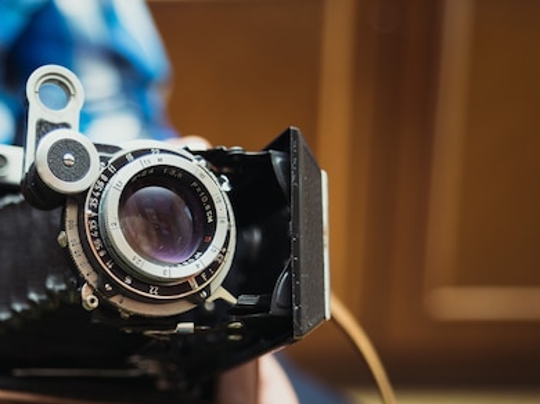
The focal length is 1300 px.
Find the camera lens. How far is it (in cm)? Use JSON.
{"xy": [159, 223], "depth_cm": 38.8}
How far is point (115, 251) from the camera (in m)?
0.376
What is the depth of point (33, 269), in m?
0.437
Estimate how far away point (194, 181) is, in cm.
38.5
